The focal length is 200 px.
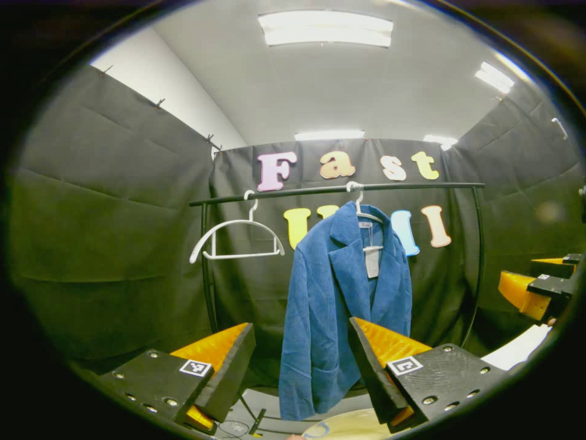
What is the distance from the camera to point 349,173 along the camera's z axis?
1218 mm

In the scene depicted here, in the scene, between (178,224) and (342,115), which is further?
(342,115)

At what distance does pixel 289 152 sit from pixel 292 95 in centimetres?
145.3

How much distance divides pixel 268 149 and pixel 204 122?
1.088 m

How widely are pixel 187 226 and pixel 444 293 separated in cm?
162.5

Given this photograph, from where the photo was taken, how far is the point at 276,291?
97.2 cm

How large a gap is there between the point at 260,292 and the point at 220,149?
1.288 m

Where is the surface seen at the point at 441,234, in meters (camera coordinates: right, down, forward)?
(0.864, 0.092, 0.899)

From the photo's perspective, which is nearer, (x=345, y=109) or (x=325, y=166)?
(x=325, y=166)

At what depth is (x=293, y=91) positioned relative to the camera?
1966 mm

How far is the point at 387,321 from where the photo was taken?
0.431 meters

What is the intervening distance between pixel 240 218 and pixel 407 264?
972 millimetres

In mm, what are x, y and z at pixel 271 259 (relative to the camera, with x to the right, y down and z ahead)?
(-118, 242, 1033)

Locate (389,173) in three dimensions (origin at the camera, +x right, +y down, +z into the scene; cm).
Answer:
(62.8, -34.5, 113.8)

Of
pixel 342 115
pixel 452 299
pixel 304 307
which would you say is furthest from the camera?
pixel 342 115

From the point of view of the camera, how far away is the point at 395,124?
2.308 m

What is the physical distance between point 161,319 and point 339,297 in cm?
90.5

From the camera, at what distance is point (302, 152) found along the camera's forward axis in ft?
4.281

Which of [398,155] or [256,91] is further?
[256,91]

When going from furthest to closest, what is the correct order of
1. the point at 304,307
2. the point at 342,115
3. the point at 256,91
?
1. the point at 342,115
2. the point at 256,91
3. the point at 304,307

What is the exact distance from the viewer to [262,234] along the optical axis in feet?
3.702

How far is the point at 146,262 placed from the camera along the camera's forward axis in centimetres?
72.2

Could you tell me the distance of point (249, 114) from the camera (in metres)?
2.371
